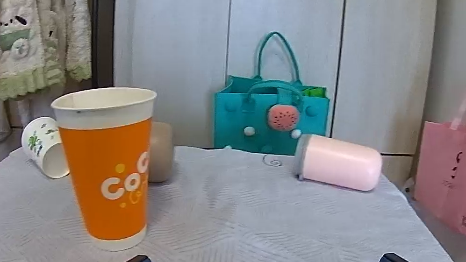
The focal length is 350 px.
Prompt: Using pixel coordinates with the origin at the top-left corner, does the pink tumbler have a smaller x value than the orange cup?
Response: No.

Prompt: Approaching the pink tumbler to sweep it apart from the orange cup: come at it from the left or right, in camera terms?
Response: Left.

Prompt: If the pink tumbler were perfectly sharp in this shot, would any blur on the orange cup come from it being in front of the focus or behind the focus?
Response: In front of the focus.

